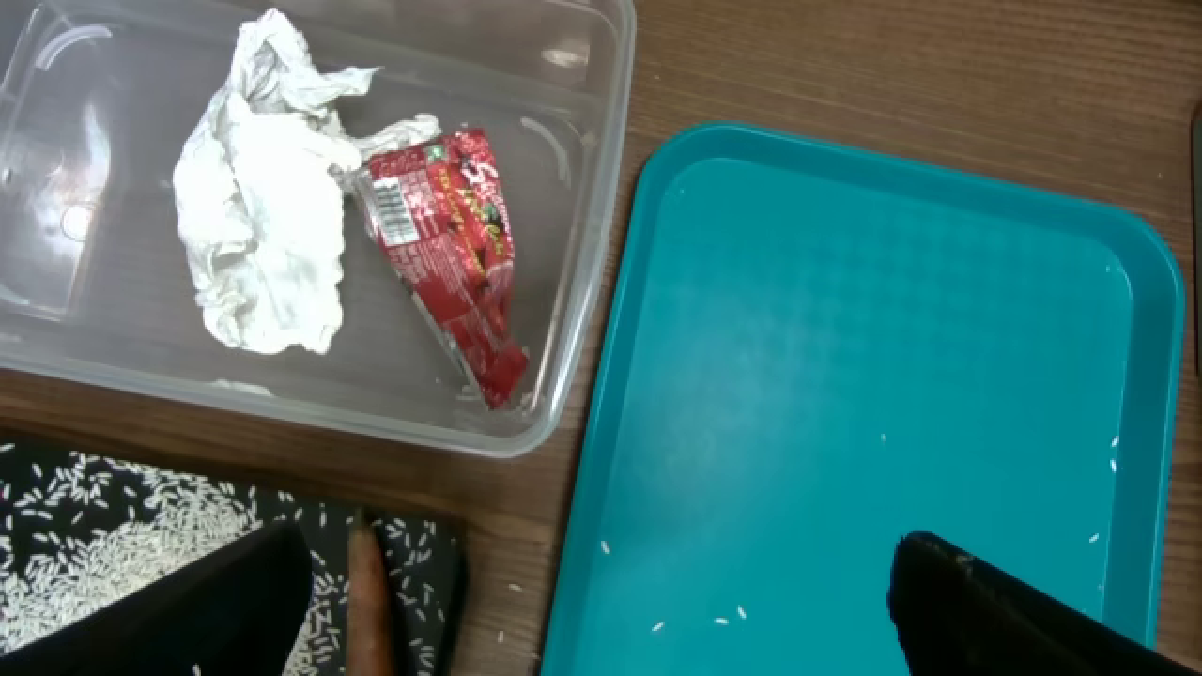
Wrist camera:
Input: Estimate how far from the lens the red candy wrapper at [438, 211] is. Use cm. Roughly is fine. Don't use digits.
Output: Thirty centimetres
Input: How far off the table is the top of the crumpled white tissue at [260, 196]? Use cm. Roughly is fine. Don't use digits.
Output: Five centimetres
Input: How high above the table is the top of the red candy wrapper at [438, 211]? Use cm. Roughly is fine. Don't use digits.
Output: Five centimetres
